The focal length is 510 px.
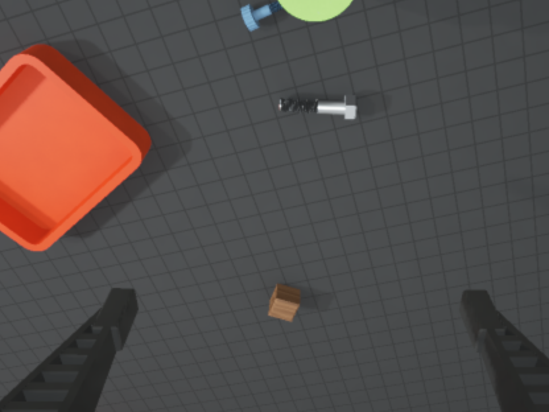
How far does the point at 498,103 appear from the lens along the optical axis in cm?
32.4

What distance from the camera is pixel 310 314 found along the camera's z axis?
0.44 meters

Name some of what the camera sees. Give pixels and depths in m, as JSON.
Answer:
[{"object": "tray", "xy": [37, 148], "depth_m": 0.366}, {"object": "cube", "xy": [284, 303], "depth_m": 0.408}, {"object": "bolt", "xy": [323, 106], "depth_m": 0.322}]

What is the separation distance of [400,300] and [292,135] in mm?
175

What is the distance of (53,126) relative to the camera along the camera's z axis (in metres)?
0.35

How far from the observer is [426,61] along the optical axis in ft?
1.03

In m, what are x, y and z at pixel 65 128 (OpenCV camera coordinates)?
(-0.144, -0.054, 0.356)

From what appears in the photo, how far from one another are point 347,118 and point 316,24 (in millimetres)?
61

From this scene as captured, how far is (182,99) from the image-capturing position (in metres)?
0.34

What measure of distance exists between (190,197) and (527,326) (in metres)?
0.30

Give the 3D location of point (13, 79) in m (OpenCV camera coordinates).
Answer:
(-0.171, -0.083, 0.337)

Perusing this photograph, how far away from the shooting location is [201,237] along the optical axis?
0.40 meters

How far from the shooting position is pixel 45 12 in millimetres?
315

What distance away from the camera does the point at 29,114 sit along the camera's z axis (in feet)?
1.15

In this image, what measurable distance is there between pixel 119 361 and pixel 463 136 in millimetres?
366
